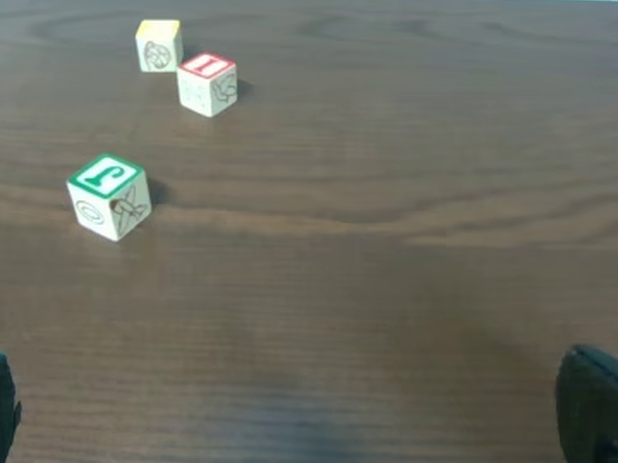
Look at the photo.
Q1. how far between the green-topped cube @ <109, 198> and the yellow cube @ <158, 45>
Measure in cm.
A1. 17.9

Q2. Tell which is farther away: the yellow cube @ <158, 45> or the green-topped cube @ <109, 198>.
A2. yellow cube

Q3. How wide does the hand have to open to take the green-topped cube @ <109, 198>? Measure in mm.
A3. 44

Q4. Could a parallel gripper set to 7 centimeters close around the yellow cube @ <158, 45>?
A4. yes

